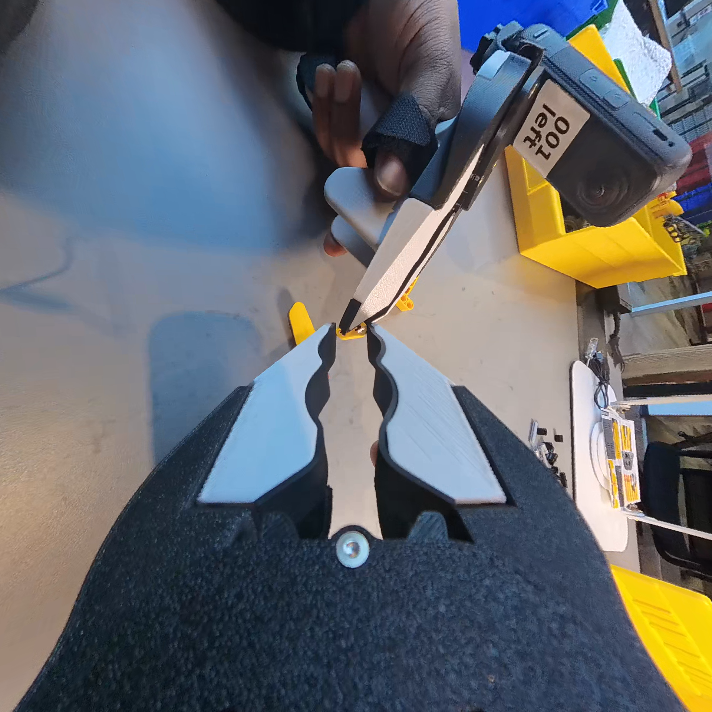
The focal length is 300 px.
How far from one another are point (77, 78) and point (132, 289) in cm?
9.4

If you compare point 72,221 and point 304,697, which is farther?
point 72,221

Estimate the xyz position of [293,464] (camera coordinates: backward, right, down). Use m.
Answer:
(-0.070, -0.015, 0.025)

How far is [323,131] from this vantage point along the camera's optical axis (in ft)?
0.59

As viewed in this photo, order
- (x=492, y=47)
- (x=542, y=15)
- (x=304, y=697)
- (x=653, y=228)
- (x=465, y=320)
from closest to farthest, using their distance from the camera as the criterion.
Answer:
1. (x=304, y=697)
2. (x=492, y=47)
3. (x=465, y=320)
4. (x=542, y=15)
5. (x=653, y=228)

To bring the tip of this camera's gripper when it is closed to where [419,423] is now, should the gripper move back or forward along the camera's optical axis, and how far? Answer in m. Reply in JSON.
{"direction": "back", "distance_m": 0.071}

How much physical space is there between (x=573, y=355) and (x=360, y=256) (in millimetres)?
386

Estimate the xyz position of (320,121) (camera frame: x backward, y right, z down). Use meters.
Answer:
(-0.175, -0.020, -0.137)

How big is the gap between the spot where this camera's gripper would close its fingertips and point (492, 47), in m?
0.16

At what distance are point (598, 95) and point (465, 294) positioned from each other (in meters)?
0.15

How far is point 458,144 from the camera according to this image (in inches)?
4.74

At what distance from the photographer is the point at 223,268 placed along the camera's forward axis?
0.15 m

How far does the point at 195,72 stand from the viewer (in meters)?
0.16

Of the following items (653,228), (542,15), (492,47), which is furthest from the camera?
(653,228)

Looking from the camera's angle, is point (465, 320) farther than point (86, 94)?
Yes

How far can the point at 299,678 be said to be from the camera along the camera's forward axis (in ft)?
0.13

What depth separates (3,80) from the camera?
116 mm

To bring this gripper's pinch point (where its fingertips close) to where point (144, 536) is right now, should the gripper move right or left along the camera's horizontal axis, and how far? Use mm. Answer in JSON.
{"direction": "left", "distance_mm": 40}

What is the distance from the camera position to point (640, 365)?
2.03 metres

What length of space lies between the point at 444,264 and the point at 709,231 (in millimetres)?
5424

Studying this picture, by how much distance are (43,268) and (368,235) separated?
13.0 cm

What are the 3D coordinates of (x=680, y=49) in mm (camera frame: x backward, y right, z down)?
(-3766, 4093, -3859)

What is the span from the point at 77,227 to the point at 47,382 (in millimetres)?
63

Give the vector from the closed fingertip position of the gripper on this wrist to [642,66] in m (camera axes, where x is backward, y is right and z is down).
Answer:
(-0.314, 0.448, -0.438)

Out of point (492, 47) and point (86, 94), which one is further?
point (492, 47)

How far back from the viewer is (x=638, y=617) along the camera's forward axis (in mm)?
275

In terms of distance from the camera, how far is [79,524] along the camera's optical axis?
0.11 m
